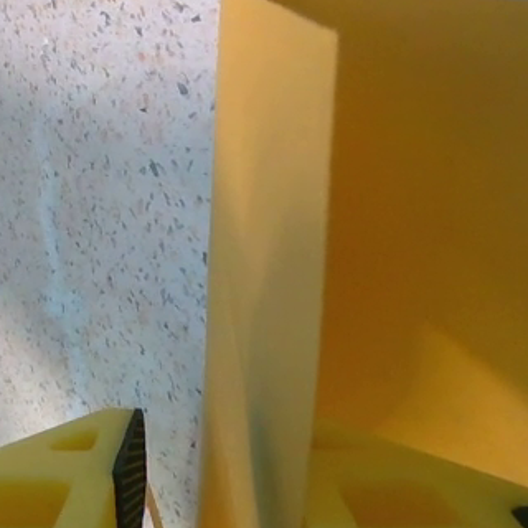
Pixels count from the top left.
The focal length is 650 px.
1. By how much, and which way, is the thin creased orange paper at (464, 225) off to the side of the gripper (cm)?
4.1 to the right
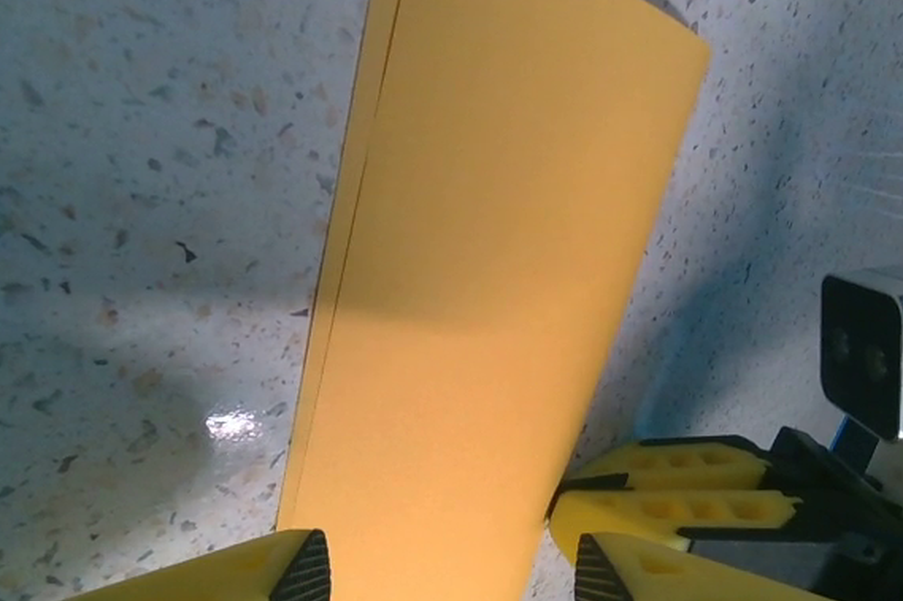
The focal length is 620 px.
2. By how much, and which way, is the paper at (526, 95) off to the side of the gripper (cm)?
1.3 to the right
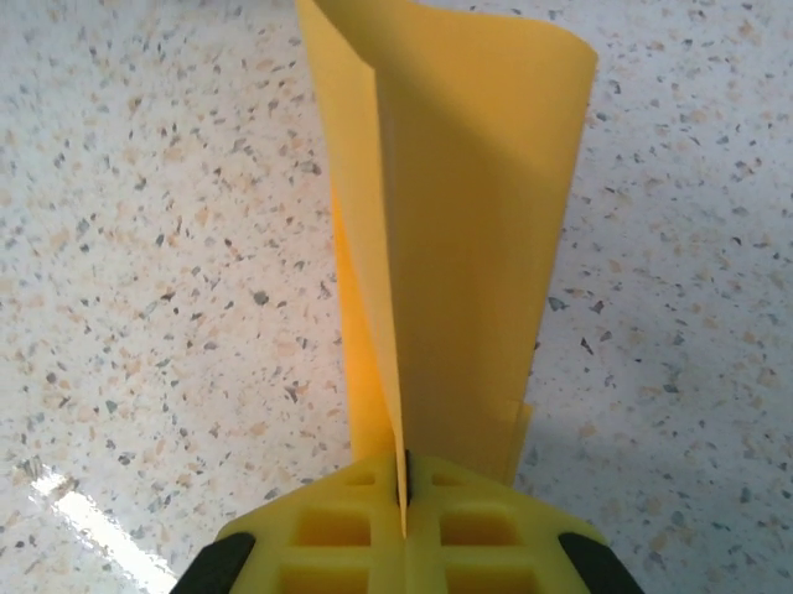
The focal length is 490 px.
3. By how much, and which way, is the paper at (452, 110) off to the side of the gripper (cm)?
1.3 to the right
